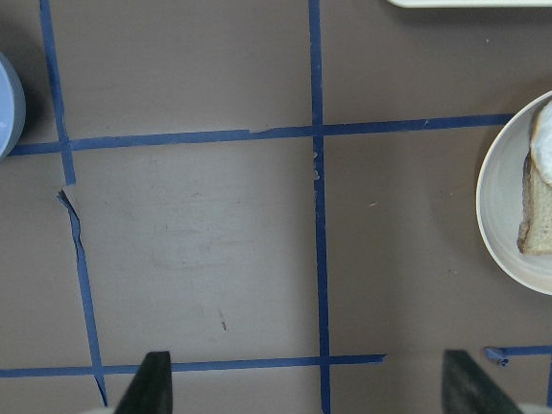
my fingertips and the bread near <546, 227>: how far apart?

About 14.0 inches from the bread near <546, 227>.

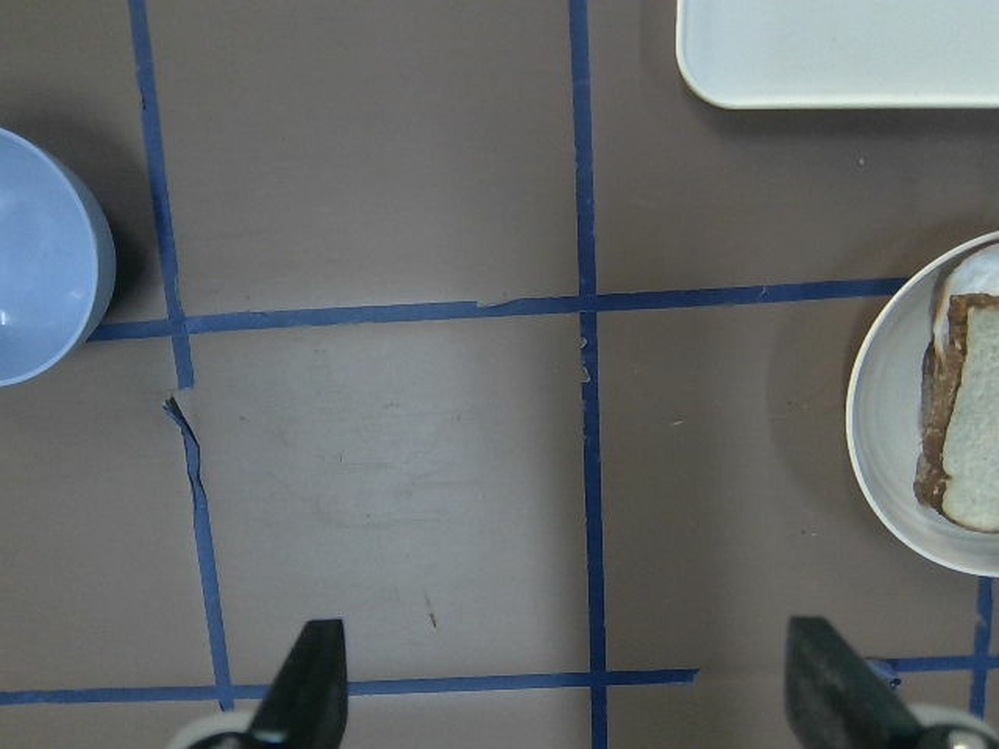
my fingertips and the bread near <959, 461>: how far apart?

About 13.6 inches from the bread near <959, 461>.

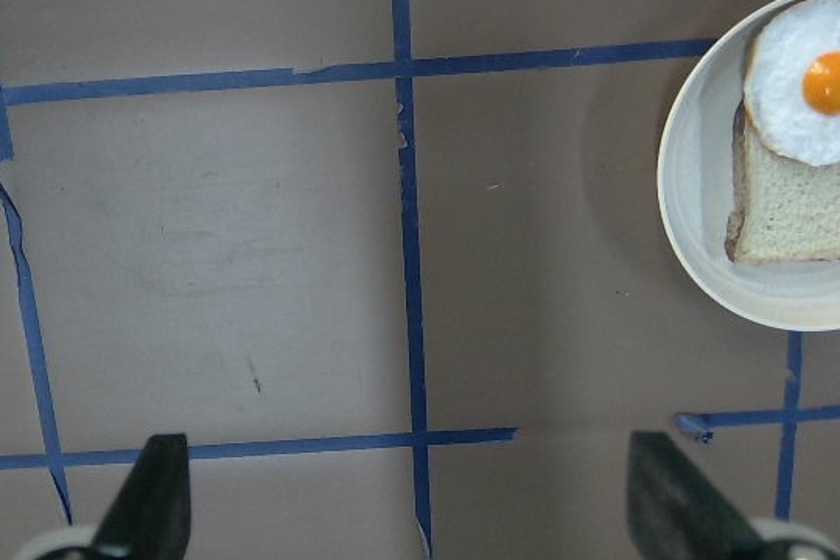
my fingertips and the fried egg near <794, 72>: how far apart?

About 13.8 inches from the fried egg near <794, 72>.

